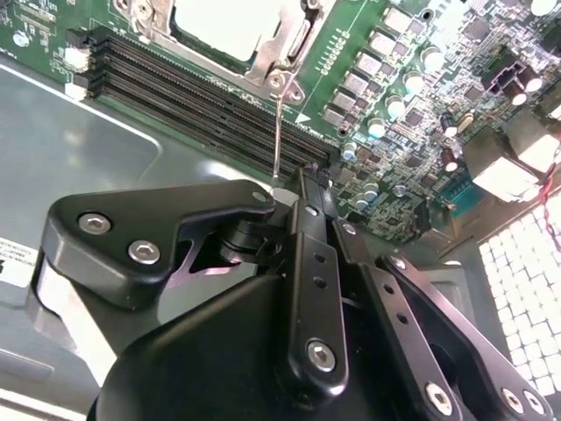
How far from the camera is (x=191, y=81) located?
0.185m

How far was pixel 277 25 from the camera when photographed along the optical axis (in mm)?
152

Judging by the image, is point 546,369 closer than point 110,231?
No

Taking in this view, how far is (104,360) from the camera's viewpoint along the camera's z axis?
6.3 cm

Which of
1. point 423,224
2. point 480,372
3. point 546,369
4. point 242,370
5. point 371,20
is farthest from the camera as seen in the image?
point 423,224

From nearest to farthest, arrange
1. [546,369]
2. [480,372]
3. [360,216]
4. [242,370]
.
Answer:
[242,370], [480,372], [546,369], [360,216]

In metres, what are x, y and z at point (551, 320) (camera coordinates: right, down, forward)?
(0.104, 0.043, 0.131)

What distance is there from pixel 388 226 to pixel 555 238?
0.098 metres

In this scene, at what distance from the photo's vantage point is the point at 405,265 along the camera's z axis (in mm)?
118

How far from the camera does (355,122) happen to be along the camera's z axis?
184mm

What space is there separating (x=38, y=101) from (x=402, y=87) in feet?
0.641

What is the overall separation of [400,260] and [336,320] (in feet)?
0.183

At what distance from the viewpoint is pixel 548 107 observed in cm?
15.2

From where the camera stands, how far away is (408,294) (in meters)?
0.108

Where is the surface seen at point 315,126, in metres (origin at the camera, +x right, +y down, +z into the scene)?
(0.019, -0.045, 0.191)

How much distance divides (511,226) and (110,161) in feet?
0.678

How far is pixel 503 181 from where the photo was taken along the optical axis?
0.522ft

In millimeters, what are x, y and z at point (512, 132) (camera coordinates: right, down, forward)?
(110, -36, 162)

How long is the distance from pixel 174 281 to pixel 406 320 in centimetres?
6.1

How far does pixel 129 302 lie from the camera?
69 mm

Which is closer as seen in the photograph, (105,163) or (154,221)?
(154,221)

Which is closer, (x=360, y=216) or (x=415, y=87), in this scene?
(x=415, y=87)

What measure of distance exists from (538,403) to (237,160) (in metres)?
0.178
